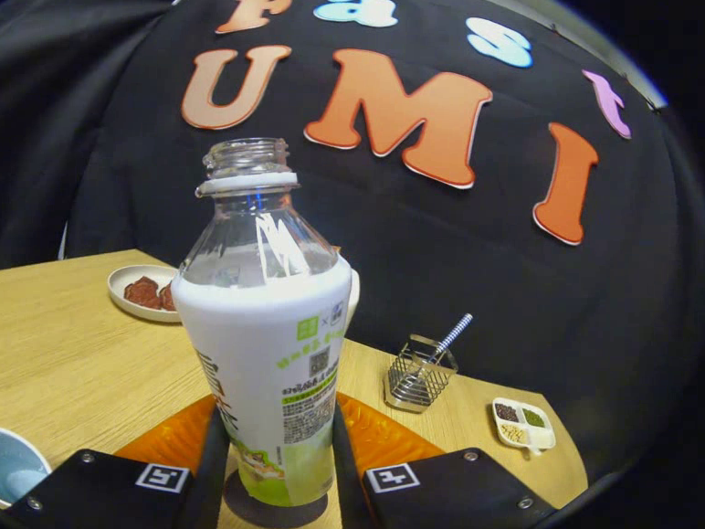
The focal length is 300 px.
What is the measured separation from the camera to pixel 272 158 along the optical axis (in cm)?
8.0

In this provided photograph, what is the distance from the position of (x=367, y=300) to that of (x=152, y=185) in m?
0.591

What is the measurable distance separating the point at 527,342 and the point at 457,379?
17.8cm

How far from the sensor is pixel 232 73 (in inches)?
20.38

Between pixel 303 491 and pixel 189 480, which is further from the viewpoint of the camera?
pixel 303 491

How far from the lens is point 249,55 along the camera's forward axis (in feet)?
1.656

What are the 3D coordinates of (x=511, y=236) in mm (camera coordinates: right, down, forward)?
(301, -60, 500)

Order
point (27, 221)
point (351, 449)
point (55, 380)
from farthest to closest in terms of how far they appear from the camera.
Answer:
point (27, 221), point (55, 380), point (351, 449)

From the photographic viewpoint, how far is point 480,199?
49.4 centimetres

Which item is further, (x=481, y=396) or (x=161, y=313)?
(x=481, y=396)

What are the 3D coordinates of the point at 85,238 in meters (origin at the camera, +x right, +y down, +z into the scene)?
(-0.792, -0.104, 0.635)

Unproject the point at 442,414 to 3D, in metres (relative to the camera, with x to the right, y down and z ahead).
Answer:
(0.151, 0.252, 0.388)

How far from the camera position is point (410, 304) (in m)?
0.545

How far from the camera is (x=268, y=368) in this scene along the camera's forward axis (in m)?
0.075

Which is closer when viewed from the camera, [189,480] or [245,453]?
[189,480]

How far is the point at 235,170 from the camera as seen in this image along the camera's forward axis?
0.250 ft

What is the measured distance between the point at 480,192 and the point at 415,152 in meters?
0.140

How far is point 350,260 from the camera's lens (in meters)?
0.545

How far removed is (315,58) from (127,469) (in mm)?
720

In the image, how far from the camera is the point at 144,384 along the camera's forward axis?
0.239 metres

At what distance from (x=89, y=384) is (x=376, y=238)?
1.623 ft

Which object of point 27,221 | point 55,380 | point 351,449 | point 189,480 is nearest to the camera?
point 189,480

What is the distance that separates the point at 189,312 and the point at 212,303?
0.010 m
